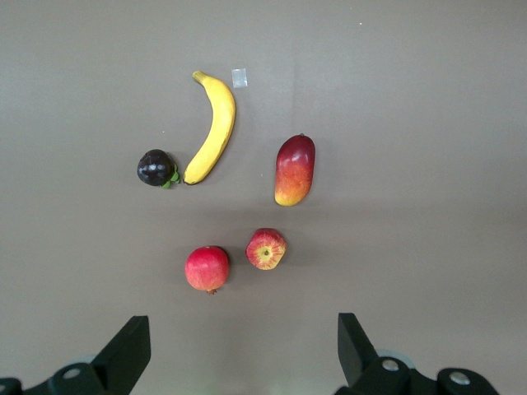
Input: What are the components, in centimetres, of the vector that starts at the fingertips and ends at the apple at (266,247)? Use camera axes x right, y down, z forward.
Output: 1.1, 1.6, 37.6
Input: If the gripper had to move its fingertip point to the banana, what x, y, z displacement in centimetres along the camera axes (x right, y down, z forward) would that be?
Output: -9.7, -12.5, 37.4
